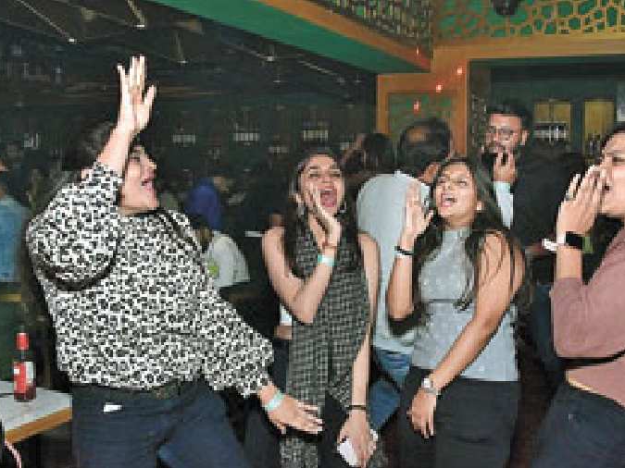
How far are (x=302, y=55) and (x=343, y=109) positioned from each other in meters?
2.66

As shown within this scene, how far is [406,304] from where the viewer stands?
8.60 feet

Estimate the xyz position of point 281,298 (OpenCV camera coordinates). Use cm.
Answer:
(-11, 23, 277)

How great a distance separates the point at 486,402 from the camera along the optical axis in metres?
2.37

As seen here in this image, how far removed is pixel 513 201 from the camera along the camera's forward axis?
152 inches

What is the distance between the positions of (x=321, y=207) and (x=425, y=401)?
0.76 meters

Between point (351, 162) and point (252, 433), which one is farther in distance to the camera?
point (351, 162)

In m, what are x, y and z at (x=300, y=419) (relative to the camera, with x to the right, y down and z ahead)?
(-0.04, 0.57, 2.39)

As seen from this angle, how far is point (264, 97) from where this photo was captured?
9.73 metres

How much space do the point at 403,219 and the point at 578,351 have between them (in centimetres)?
138

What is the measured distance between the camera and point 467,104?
760 centimetres

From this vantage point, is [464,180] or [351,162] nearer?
[464,180]

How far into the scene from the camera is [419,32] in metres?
7.22

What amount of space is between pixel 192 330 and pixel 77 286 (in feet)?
1.25

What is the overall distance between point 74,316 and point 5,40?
541 centimetres

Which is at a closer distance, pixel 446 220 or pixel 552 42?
pixel 446 220

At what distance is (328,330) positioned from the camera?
105 inches

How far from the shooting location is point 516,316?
8.18 ft

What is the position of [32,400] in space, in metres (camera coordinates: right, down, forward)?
(-0.98, 0.58, 2.76)

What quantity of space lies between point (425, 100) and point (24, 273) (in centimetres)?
605

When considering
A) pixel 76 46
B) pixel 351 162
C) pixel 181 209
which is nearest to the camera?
pixel 351 162

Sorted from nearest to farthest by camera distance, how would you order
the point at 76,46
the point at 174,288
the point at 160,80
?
the point at 174,288 < the point at 76,46 < the point at 160,80

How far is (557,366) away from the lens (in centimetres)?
407
